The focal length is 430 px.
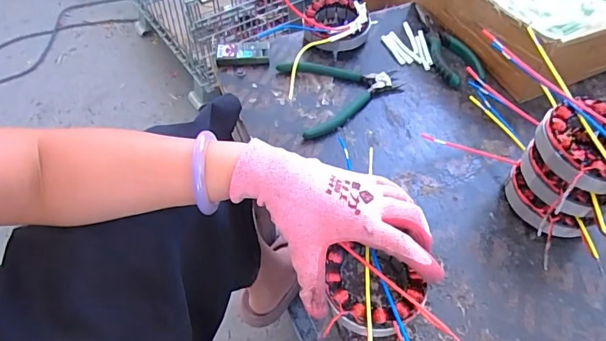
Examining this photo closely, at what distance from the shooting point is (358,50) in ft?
1.847

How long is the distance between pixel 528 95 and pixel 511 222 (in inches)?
7.28

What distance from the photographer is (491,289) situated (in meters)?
0.381

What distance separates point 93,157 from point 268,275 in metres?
0.434

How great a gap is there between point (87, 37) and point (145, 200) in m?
1.419

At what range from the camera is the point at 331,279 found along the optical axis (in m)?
0.355

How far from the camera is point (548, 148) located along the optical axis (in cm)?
36.2

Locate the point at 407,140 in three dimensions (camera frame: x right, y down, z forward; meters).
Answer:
(0.115, -0.033, 0.479)

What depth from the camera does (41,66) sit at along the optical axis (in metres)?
1.408

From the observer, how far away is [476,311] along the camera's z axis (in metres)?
0.370

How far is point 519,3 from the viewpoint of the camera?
1.684ft

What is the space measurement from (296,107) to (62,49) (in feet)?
4.419

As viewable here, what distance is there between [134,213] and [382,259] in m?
0.221

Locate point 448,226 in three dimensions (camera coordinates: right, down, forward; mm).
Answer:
(140, 54, 417)

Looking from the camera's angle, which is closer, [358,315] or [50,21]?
[358,315]

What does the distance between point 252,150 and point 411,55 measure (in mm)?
307

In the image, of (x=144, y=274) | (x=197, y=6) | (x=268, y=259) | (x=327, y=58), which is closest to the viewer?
(x=144, y=274)

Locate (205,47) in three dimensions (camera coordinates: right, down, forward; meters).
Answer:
(-0.249, -0.315, 1.108)

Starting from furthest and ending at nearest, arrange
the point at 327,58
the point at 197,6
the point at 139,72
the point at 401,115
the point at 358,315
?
the point at 139,72 → the point at 197,6 → the point at 327,58 → the point at 401,115 → the point at 358,315

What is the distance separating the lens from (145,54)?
1.503m

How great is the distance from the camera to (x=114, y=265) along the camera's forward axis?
38.2 centimetres

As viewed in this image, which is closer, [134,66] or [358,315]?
[358,315]

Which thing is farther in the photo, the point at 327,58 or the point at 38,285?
the point at 327,58
